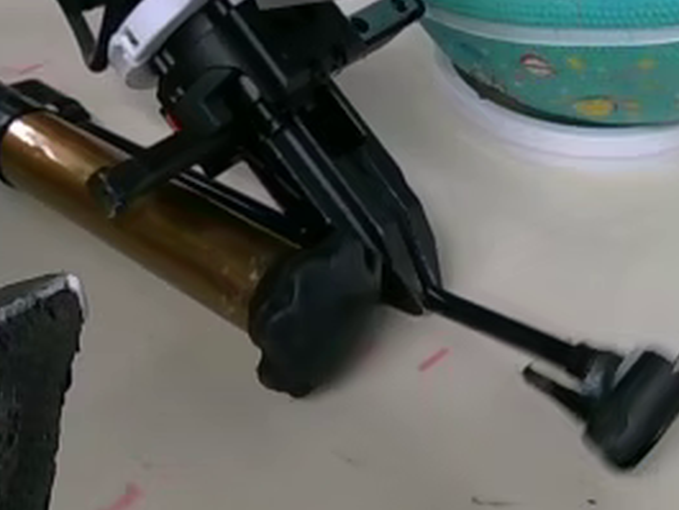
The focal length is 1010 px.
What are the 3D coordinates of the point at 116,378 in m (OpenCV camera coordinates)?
(-0.064, 0.035, 0.287)

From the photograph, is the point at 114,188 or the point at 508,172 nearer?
the point at 114,188

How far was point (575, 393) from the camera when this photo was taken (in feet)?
0.886

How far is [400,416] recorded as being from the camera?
0.273 metres

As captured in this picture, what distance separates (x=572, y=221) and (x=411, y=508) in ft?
0.395

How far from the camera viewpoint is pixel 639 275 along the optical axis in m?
0.307

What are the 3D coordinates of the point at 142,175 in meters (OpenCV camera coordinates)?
(-0.055, -0.022, 0.279)

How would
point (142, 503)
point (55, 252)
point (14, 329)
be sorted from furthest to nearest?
point (55, 252) > point (142, 503) > point (14, 329)

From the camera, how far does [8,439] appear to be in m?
0.082

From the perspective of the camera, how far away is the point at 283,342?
26.8 cm

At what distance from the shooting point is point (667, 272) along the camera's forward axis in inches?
12.07

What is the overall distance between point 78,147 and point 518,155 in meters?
0.151

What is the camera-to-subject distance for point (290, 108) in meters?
0.285

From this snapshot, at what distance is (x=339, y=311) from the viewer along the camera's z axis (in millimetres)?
275

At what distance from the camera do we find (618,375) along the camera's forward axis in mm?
263

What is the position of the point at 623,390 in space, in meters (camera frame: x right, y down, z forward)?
(0.073, 0.035, 0.258)

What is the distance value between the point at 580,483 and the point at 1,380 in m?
0.200

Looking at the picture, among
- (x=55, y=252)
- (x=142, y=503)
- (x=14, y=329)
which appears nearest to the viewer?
(x=14, y=329)

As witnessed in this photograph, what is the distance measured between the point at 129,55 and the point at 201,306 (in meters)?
0.078

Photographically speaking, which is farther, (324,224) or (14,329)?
(324,224)

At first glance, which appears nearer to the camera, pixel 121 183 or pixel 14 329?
pixel 14 329

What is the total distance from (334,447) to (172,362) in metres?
0.056

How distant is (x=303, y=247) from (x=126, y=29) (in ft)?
0.268
